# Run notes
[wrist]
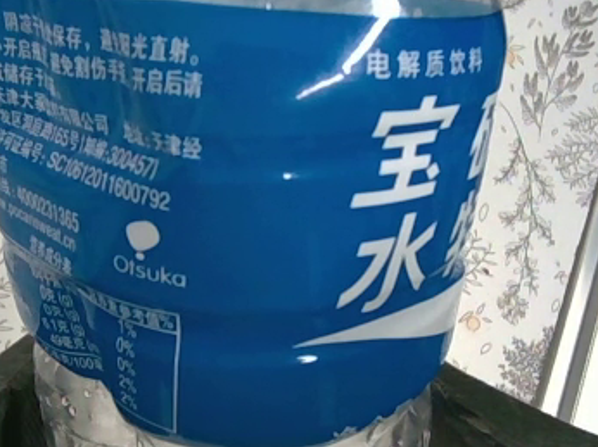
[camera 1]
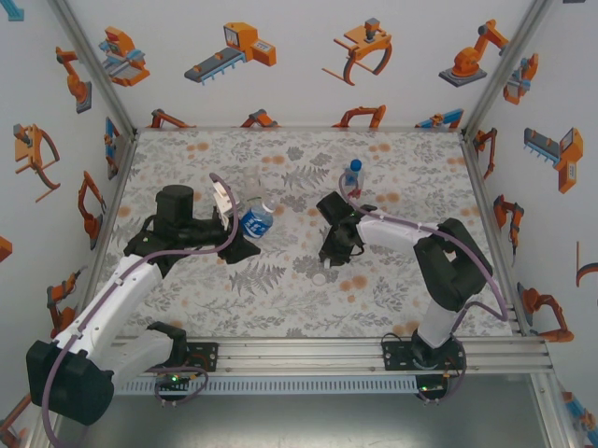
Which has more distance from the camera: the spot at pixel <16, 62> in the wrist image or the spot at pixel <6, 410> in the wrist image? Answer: the spot at pixel <6, 410> in the wrist image
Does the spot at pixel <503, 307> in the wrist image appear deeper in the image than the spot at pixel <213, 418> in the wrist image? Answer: yes
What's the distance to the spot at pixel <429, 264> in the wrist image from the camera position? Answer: about 7.2 centimeters
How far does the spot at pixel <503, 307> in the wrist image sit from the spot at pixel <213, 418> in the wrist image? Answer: about 33.1 centimeters
